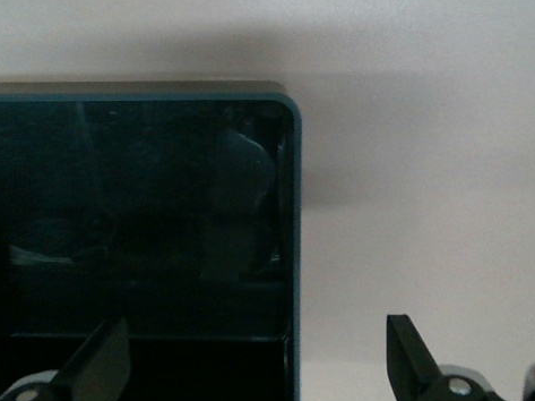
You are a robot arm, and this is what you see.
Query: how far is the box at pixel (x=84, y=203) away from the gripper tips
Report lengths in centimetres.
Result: 23.4 cm, roughly.
